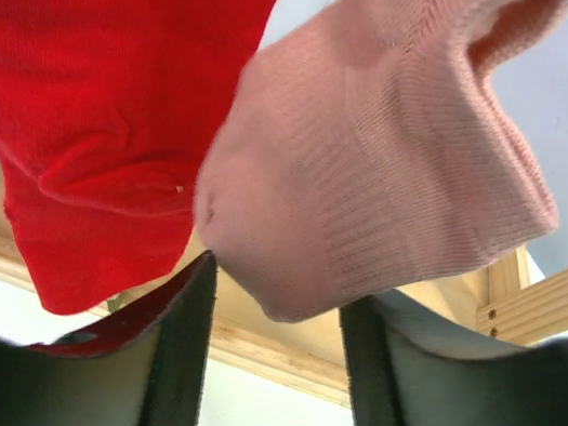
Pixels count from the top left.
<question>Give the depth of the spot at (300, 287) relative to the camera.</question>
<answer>11.7 cm</answer>
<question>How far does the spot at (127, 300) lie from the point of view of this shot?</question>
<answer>30.3 cm</answer>
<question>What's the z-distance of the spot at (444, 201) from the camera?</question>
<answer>8.7 cm</answer>
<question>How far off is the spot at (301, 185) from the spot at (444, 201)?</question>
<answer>3.4 cm</answer>
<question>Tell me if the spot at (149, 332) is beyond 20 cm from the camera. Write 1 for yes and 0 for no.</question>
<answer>0</answer>
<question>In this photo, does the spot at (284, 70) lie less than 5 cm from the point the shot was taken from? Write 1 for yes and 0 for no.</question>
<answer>0</answer>
